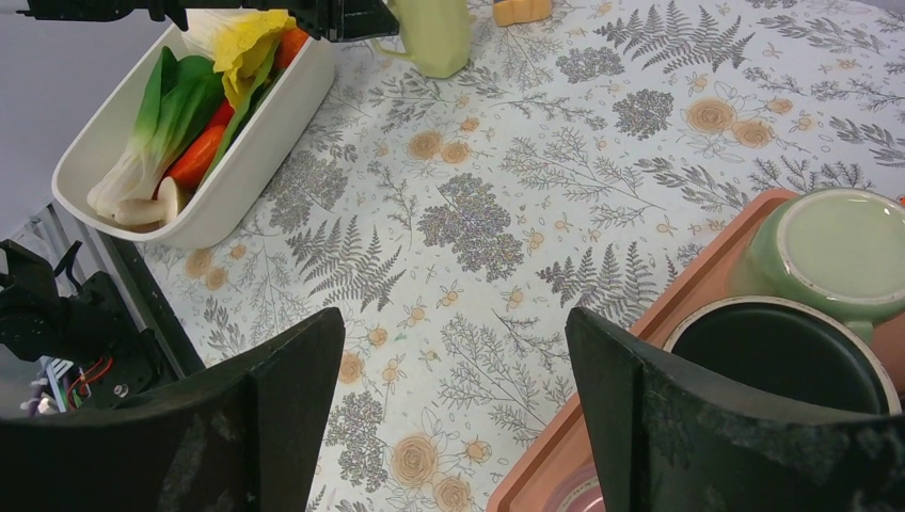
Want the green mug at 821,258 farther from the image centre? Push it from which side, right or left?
left

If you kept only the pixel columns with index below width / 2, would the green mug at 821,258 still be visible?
no

